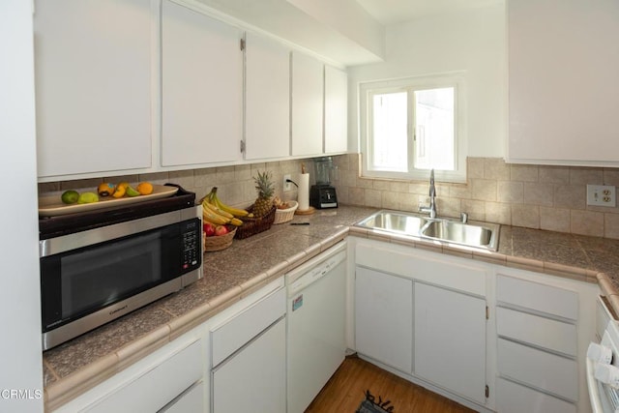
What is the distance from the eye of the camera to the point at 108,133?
119 centimetres

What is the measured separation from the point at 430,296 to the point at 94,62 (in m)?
1.88

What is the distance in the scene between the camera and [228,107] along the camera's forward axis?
5.49ft

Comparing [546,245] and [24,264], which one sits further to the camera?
[546,245]

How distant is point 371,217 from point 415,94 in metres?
0.98

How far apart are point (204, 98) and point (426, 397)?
6.71 feet

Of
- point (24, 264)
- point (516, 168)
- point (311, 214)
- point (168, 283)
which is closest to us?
point (24, 264)

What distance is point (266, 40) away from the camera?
1864 millimetres

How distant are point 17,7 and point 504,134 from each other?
2.13m

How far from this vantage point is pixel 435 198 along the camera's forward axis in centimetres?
249

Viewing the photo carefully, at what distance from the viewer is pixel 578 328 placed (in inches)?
59.8

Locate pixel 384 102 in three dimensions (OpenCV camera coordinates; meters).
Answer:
(0.60, -0.83, 2.73)

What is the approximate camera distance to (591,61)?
5.29 ft

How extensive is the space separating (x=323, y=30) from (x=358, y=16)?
424 millimetres

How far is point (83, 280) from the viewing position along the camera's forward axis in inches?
37.7

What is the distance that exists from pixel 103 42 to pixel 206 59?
46 cm

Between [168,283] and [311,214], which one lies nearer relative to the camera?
[168,283]

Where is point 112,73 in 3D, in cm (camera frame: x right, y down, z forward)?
(-68, -46, 118)

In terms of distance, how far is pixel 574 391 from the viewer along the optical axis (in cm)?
154

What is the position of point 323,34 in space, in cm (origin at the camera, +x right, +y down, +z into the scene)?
(8, -98, 194)

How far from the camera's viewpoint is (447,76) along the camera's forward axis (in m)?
2.40

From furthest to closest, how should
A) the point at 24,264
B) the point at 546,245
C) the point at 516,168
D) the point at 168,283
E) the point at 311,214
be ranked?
the point at 311,214 > the point at 516,168 > the point at 546,245 > the point at 168,283 > the point at 24,264

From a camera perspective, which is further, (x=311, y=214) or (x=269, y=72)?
(x=311, y=214)
